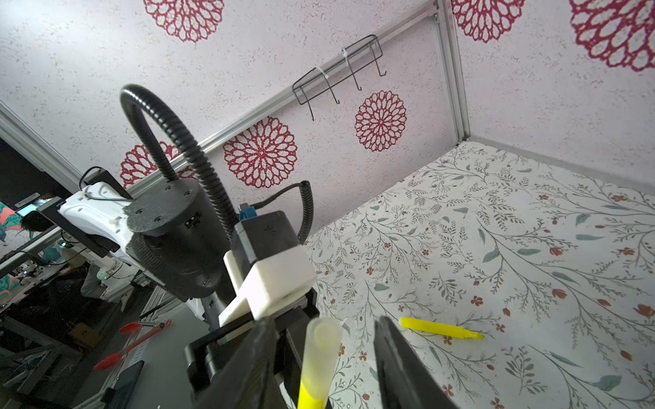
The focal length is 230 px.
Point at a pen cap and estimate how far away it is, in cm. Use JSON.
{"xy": [321, 339], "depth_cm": 9.8}
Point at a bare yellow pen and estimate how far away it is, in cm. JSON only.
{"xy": [453, 331], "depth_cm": 35.8}
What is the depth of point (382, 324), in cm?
8.8
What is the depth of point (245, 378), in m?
0.063
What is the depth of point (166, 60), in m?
0.540
